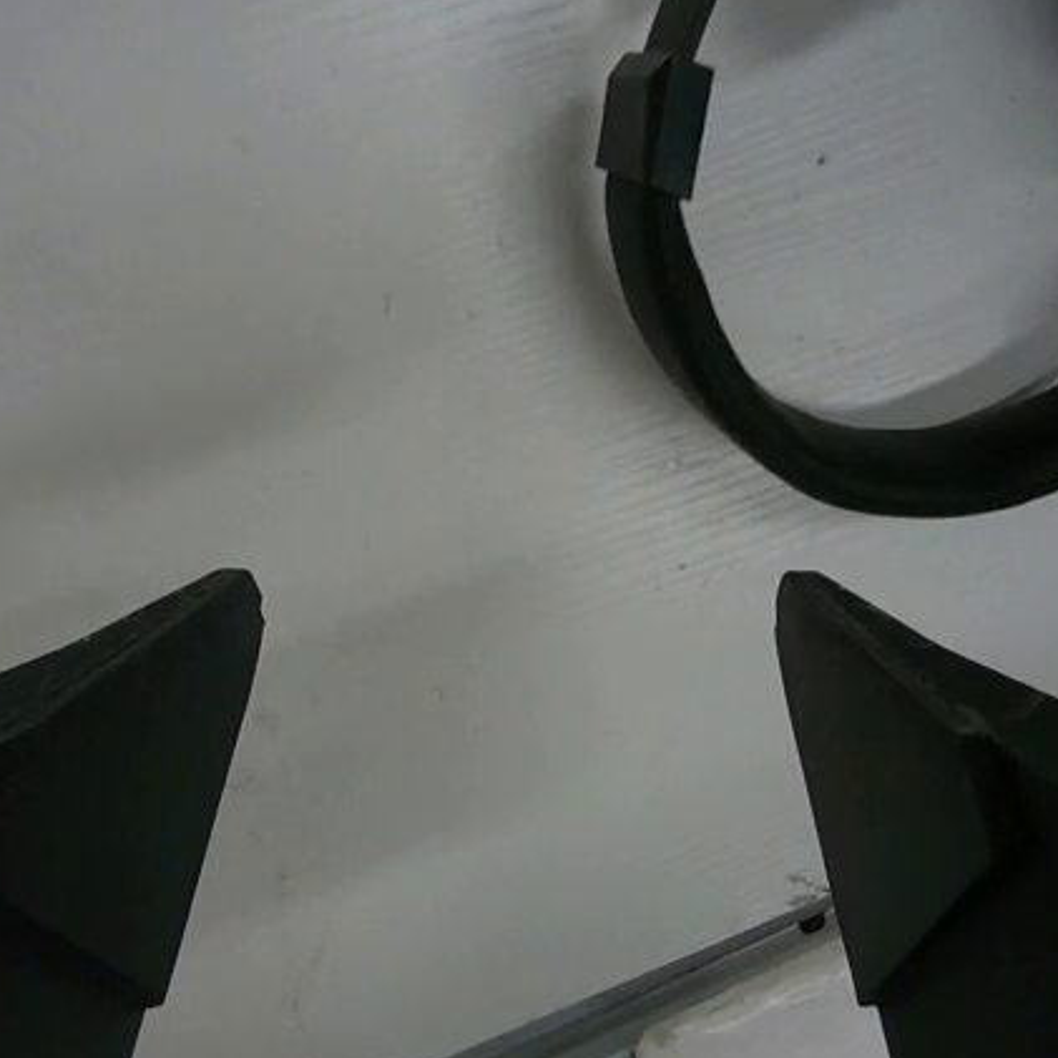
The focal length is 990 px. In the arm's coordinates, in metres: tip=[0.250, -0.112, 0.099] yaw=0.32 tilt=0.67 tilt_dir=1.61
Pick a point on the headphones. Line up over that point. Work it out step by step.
Headphones: at (916, 473)
Spot straight below the gripper: (461, 453)
Offset right in the image ≈ 0.109 m
Offset up in the image ≈ -0.006 m
Image right, in the arm's axes = (cos(yaw), sin(yaw)) = (cos(0.32), sin(0.32)) = (0.949, 0.315)
Image up, in the arm's axes = (-sin(yaw), cos(yaw)) = (-0.315, 0.949)
Move = offset right × image right + offset up × image up = 0.109 × (0.949, 0.315) + (-0.006) × (-0.315, 0.949) = (0.105, 0.029) m
New position = tip + move = (0.250, -0.112) + (0.105, 0.029) = (0.355, -0.083) m
Distance to move = √(0.105² + 0.029²) = 0.109 m
Already lined up (within 0.02 m)? 0.109 ≥ 0.02, so no
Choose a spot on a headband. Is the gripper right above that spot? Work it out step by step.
Headband: at (863, 456)
Spot straight below the gripper: (461, 453)
Offset right in the image ≈ 0.096 m
Offset up in the image ≈ -0.001 m
Image right, in the arm's axes = (cos(yaw), sin(yaw)) = (cos(0.32), sin(0.32)) = (0.949, 0.315)
Image up, in the arm's axes = (-sin(yaw), cos(yaw)) = (-0.315, 0.949)
Move = offset right × image right + offset up × image up = 0.096 × (0.949, 0.315) + (-0.001) × (-0.315, 0.949) = (0.091, 0.029) m
New position = tip + move = (0.250, -0.112) + (0.091, 0.029) = (0.341, -0.083) m
Distance to move = √(0.091² + 0.029²) = 0.096 m
Lined up (within 0.02 m)? 0.096 ≥ 0.02, so no
